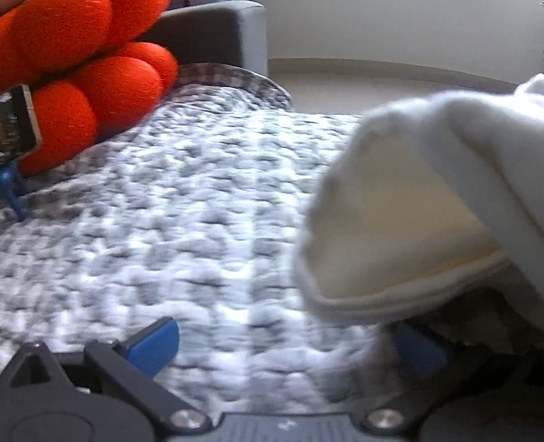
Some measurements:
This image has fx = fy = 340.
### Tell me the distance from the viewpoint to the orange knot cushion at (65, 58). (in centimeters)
Approximately 31.3 centimeters.

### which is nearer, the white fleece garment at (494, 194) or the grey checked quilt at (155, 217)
The white fleece garment, it seems.

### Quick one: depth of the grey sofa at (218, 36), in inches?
Looks like 19.7 inches.

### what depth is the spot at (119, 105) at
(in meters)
0.358 meters.

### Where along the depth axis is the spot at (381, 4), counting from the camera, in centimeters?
The spot at (381, 4) sits about 153.8 centimeters away.

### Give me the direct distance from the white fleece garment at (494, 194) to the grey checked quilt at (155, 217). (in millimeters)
207 millimeters or so.

